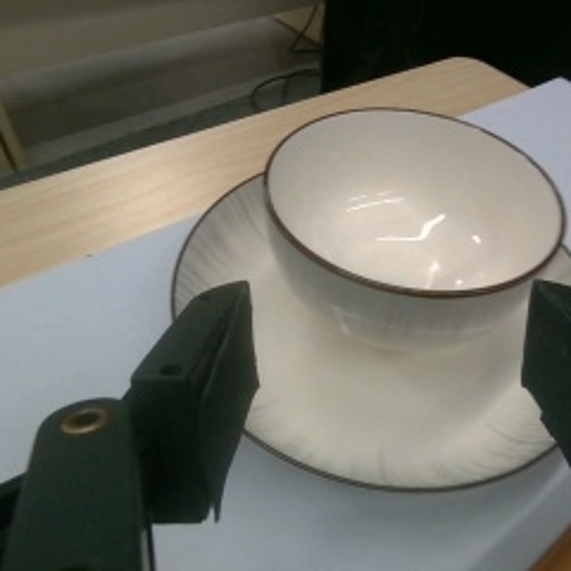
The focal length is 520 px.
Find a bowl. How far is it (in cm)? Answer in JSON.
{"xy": [415, 210], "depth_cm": 24.3}
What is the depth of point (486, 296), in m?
0.159
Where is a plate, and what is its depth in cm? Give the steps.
Pixel: (386, 419)
Edges: (177, 271), (545, 450)
Span in the image = √((545 - 177)² + (450 - 271)²) = 409 px
Actual span ≈ 15.4 cm
Depth = focal length × actual span / span in the image = 520 × 15.4 / 409 = 19.6 cm
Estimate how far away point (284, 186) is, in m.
0.207
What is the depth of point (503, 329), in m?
0.236
